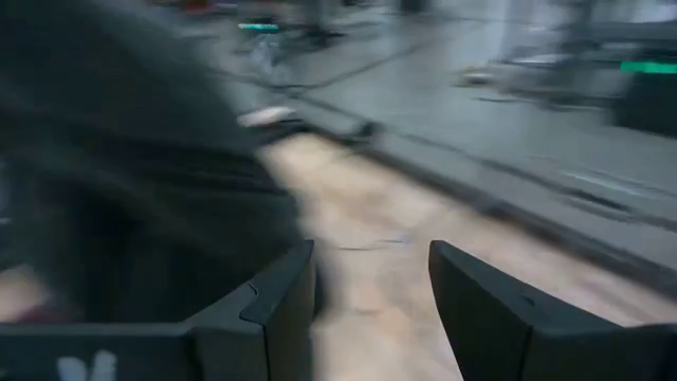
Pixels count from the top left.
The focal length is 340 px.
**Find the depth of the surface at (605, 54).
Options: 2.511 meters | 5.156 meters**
2.511 meters

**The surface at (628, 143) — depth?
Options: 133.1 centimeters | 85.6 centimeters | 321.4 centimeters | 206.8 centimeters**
206.8 centimeters

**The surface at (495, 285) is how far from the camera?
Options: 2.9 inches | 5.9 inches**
2.9 inches

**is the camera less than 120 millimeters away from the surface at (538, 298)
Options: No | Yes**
Yes

